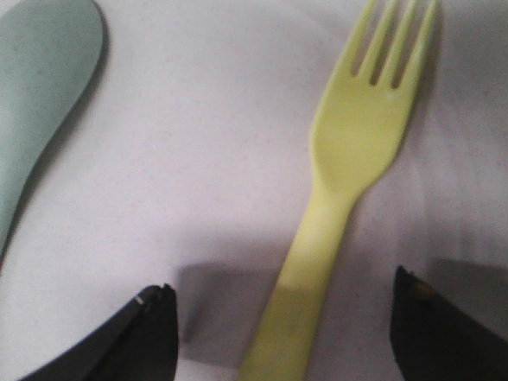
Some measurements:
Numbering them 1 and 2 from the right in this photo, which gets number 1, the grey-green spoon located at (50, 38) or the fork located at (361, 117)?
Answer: The fork.
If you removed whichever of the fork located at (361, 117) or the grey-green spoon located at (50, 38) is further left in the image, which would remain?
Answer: The fork.
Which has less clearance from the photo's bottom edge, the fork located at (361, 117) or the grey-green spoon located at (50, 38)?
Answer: The fork.
